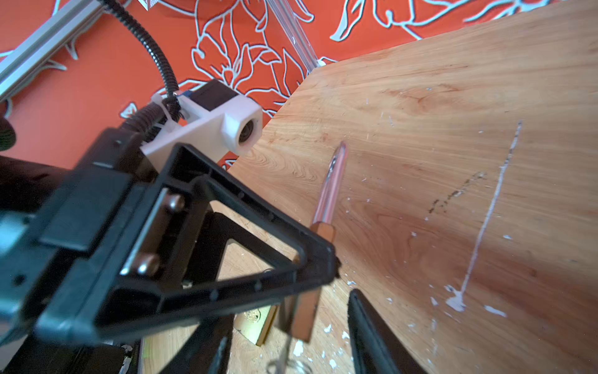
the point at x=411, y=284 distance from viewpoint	18 cm.
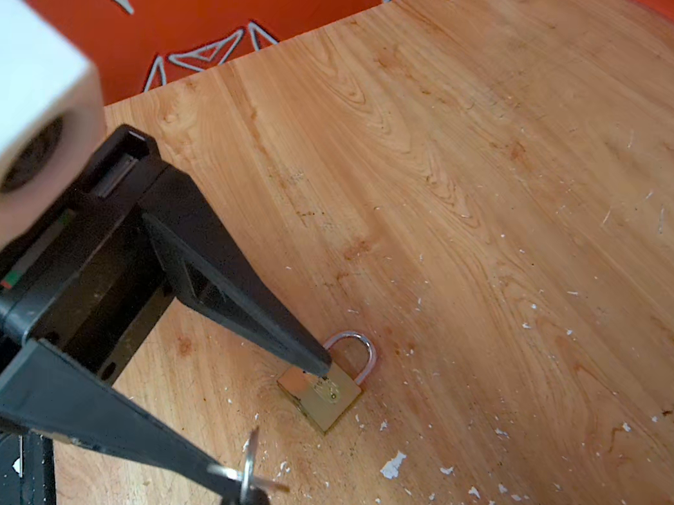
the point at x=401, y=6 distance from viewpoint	61 cm.
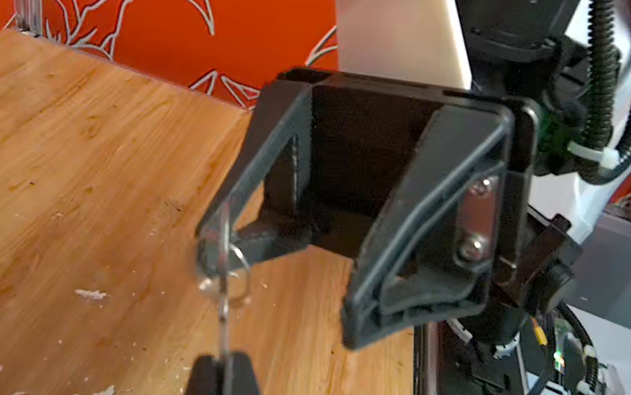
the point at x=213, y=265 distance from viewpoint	15 cm.
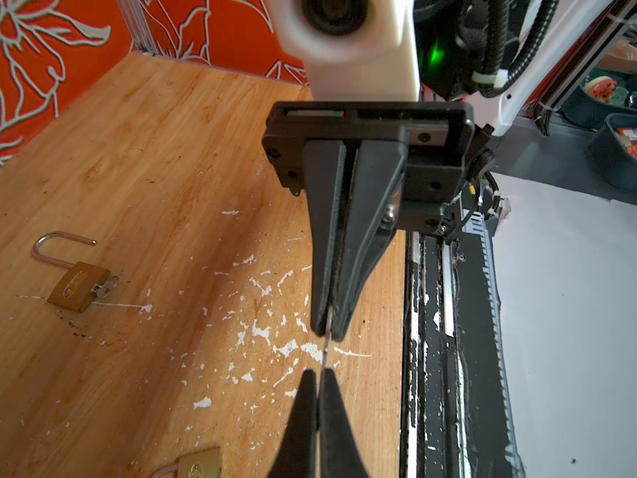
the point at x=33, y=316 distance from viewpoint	35 cm.
